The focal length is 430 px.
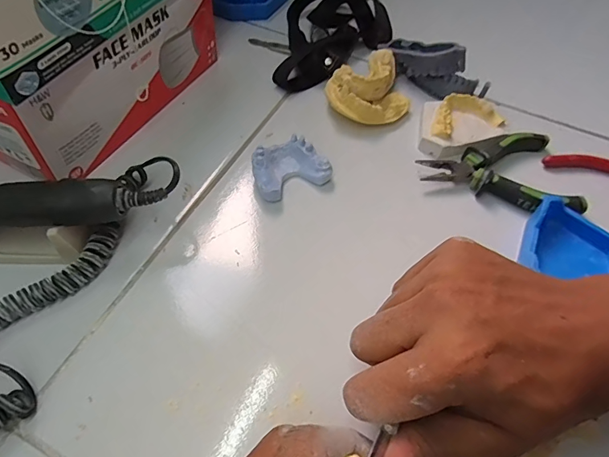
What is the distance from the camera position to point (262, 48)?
42.1cm

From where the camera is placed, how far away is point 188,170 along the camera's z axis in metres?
0.328

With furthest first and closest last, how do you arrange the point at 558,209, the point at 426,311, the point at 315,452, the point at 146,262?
1. the point at 558,209
2. the point at 146,262
3. the point at 426,311
4. the point at 315,452

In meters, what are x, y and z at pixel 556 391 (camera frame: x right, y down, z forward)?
(0.104, 0.068, 0.183)

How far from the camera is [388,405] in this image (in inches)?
7.51

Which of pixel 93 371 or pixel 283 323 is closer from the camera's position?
pixel 93 371

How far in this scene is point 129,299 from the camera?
0.268 meters

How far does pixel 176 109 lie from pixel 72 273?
6.86 inches

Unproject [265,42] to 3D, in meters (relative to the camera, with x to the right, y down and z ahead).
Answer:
(-0.039, -0.187, 0.426)

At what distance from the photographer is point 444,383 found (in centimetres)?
18.0

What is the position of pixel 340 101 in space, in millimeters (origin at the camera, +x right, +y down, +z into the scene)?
(29, -106, 357)

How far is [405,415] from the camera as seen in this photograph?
7.44 inches

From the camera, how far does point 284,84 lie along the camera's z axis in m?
0.381

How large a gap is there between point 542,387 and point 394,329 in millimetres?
64

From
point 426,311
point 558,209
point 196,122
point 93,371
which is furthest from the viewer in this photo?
point 196,122

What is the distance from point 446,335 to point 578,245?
0.183 metres

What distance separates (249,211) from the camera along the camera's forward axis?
310 mm

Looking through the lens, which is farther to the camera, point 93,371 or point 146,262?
point 146,262

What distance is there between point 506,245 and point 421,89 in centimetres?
17.0

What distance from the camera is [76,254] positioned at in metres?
0.268

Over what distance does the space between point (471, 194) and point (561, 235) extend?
0.066 m

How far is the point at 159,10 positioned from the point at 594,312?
330 millimetres
